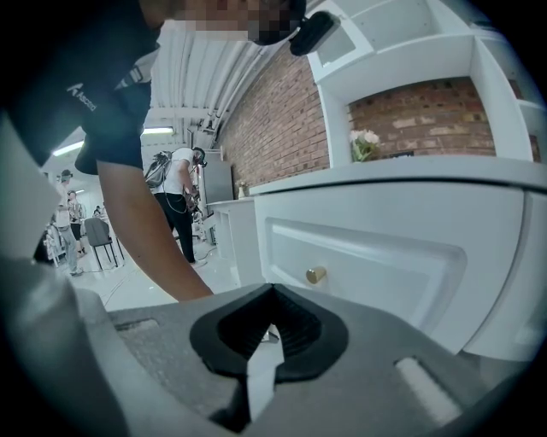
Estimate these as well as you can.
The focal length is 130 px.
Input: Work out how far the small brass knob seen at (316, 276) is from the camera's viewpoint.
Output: 0.148 m
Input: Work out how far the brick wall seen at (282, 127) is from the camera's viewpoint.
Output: 1.145 m
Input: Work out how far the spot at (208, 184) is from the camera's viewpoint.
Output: 2.156 m
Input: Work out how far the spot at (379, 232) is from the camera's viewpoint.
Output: 0.097 m
